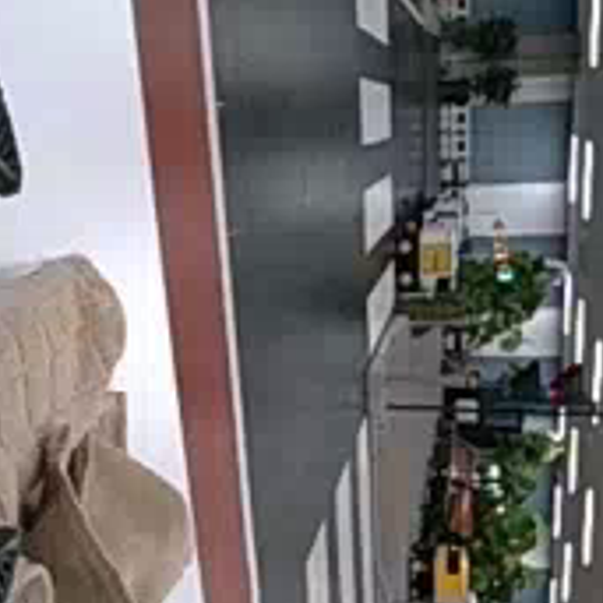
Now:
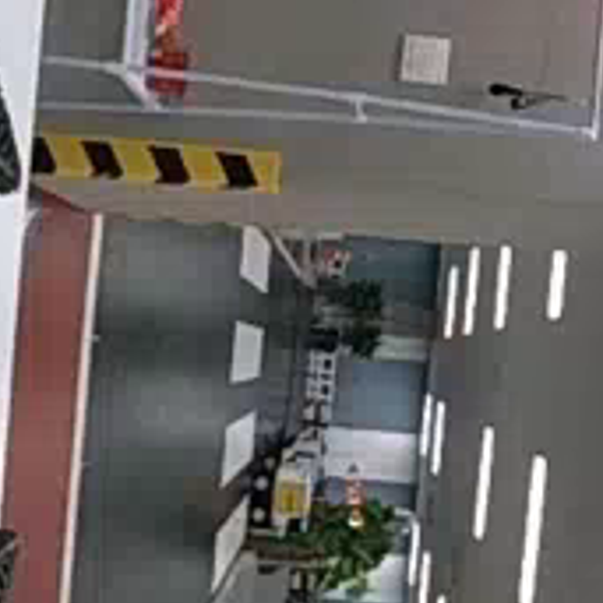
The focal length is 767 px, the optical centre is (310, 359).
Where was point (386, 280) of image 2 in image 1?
[517, 12]
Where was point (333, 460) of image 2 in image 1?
[476, 218]
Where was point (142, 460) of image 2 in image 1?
[285, 229]
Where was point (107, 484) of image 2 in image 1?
[255, 254]
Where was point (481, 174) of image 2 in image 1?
out of view
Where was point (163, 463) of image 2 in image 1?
[306, 232]
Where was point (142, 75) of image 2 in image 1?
out of view
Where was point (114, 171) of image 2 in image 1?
out of view
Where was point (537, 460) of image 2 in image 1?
out of view
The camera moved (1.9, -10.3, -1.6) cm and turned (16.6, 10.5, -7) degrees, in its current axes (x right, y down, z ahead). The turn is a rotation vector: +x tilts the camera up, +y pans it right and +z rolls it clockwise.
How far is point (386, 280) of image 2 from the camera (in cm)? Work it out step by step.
Match in image 1: (517, 12)
Lens distortion: small
With the camera's turn undone = (517, 12) rotated by (-16.6, -10.5, 7) degrees = (385, 278)
Shift in y = 278 − 280 = -2 px, too small to triangulate
Estimated depth ≈ 1216.5 cm
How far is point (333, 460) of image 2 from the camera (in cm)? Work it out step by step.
Match in image 1: (476, 218)
Lens distortion: small
With the camera's turn undone = (476, 218) rotated by (-16.6, -10.5, 7) degrees = (334, 455)
Shift in y = 455 − 460 = -5 px, too small to triangulate
Estimated depth ≈ 1221.1 cm
